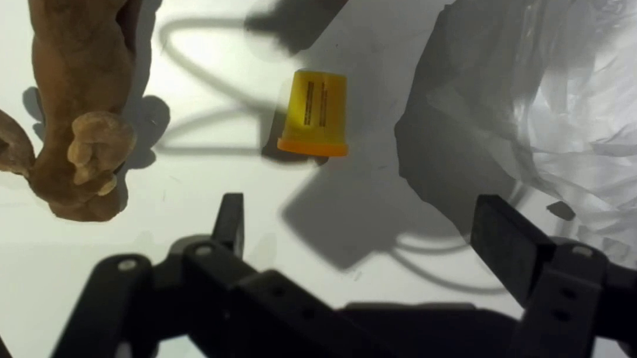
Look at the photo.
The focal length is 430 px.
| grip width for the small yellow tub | 4.2 centimetres |
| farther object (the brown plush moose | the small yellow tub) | the small yellow tub |
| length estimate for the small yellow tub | 5.9 centimetres |
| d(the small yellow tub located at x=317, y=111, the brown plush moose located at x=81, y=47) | 15.3 centimetres |
